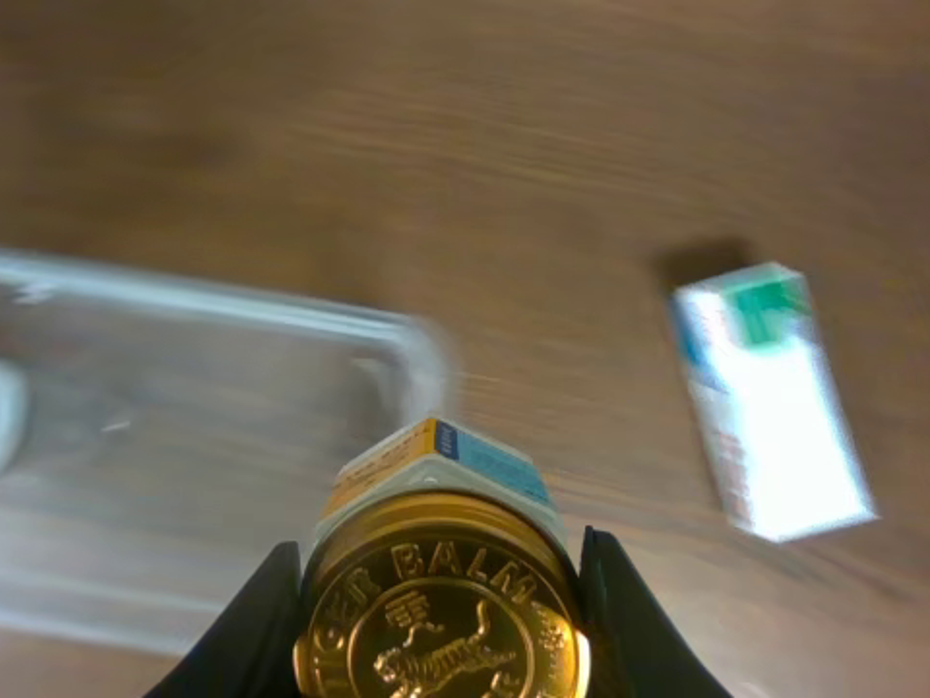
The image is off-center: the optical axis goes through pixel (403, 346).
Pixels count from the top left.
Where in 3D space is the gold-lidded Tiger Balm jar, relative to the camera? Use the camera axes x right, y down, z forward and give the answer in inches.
[0.2, 1.1, 2.9]
